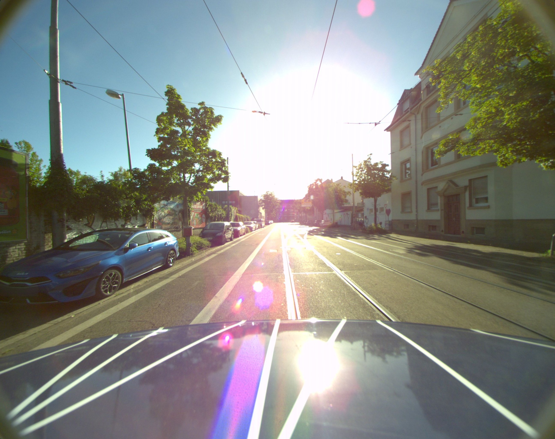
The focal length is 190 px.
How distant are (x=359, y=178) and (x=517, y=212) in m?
11.8

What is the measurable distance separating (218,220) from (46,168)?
1774 cm

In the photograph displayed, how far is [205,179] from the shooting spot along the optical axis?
10407 millimetres

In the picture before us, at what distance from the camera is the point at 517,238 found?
10.0m

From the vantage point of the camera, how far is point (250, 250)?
11.0 metres

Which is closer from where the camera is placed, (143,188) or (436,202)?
(143,188)

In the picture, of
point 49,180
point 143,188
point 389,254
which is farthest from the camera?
point 389,254

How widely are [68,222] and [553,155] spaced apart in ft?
54.3

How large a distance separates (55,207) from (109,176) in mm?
3783

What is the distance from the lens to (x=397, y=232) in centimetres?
2039

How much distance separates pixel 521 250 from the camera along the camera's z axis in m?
8.69

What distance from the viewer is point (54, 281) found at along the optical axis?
142 inches

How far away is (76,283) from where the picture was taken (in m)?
3.74

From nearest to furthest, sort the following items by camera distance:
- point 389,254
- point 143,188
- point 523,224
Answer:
point 143,188 < point 389,254 < point 523,224

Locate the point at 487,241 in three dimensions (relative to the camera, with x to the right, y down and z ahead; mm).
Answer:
(11962, 1150, 11181)

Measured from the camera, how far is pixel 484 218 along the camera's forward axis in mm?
11321

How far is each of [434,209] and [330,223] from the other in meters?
23.7

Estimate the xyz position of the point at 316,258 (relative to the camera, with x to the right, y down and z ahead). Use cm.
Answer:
(165, 160, 849)

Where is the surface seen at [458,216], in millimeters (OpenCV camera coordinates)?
(12285, -346, 13311)

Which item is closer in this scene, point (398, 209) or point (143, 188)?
point (143, 188)

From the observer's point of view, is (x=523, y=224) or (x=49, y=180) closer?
(x=49, y=180)

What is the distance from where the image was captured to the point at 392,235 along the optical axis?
59.8 feet

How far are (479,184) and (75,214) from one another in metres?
20.3
